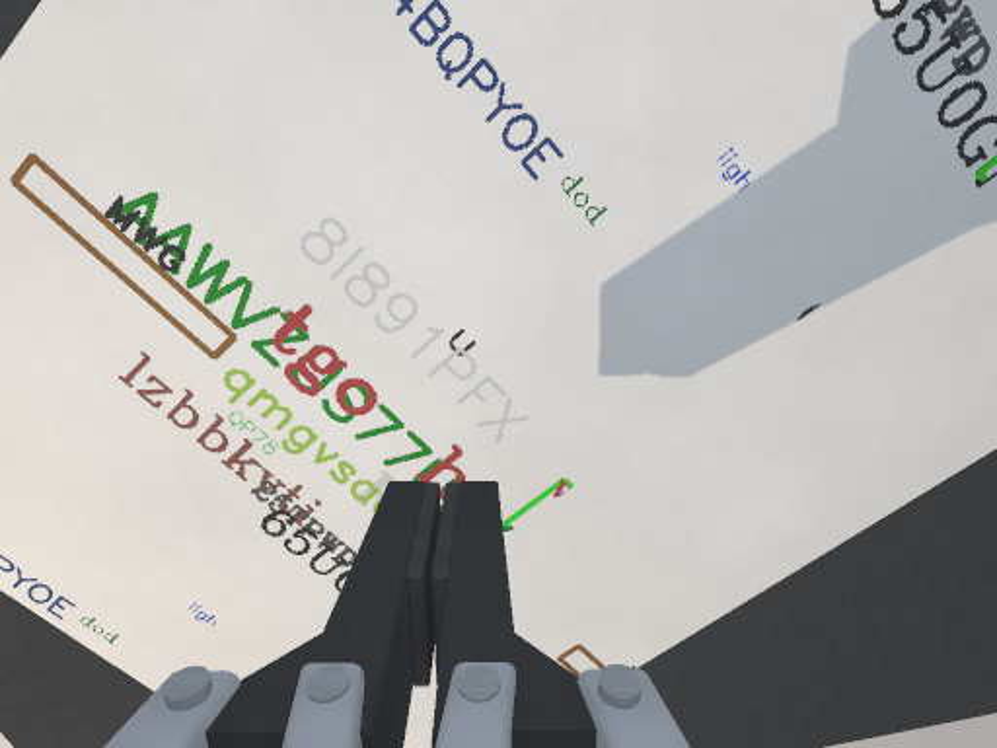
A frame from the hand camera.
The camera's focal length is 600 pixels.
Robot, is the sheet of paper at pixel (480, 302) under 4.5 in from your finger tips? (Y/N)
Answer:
Y.
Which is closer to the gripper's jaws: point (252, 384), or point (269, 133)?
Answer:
point (252, 384)
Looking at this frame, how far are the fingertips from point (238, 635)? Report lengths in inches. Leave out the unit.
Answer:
3.9
